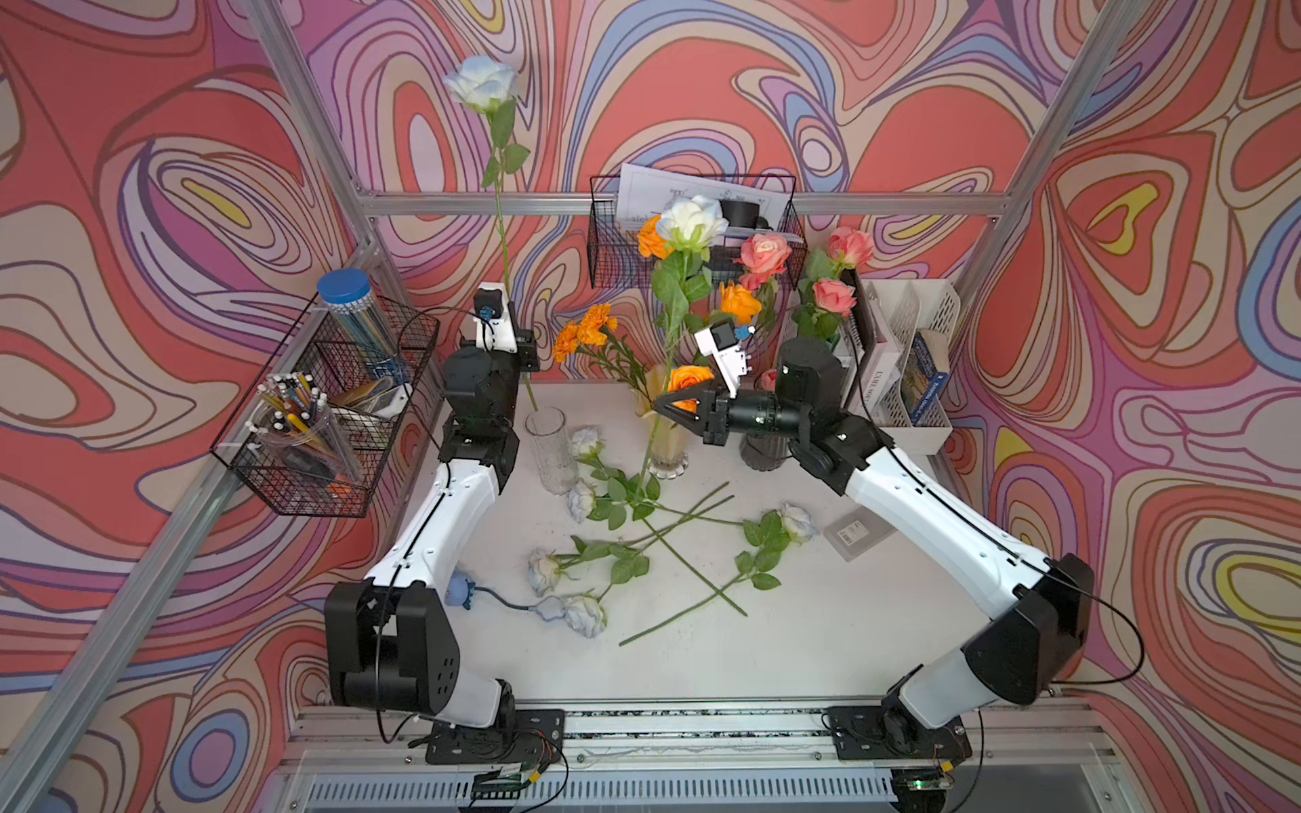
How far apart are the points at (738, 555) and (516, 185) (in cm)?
79.6
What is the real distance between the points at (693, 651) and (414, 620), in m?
0.54
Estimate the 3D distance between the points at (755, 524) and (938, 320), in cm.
60.6
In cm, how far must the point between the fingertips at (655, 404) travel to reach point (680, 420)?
4.2
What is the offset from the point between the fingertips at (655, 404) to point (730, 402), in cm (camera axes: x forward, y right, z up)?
-5.0, 9.3, 0.0
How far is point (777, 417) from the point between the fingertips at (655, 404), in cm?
16.1
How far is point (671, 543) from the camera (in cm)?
95.5
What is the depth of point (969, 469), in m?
1.07
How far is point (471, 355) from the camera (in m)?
0.59
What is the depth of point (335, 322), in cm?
74.0
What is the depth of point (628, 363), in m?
0.89
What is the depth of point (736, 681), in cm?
85.0
